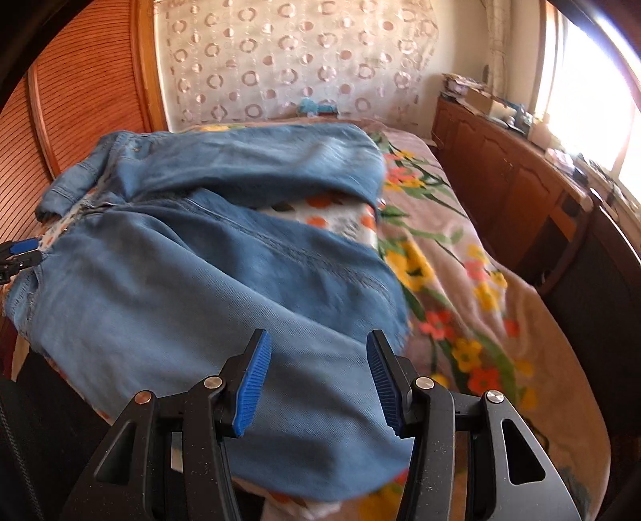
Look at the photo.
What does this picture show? A wide-angle view of a bedroom where blue denim clothing lies on a bed with a floral cover, with black and blue gripper fingers in the foreground and wooden cabinets by a bright window.
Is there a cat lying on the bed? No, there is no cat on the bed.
am i right that the floral blanket at [461, 289] is further from camera than the surface at [448, 108]
Yes or no? no
Estimate depth: the surface at [403, 112]. (in inches) A rough figure will do. Leave out the unit. 65
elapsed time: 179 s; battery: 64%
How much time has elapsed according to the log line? 179 s
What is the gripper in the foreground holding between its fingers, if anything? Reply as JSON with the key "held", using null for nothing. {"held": null}
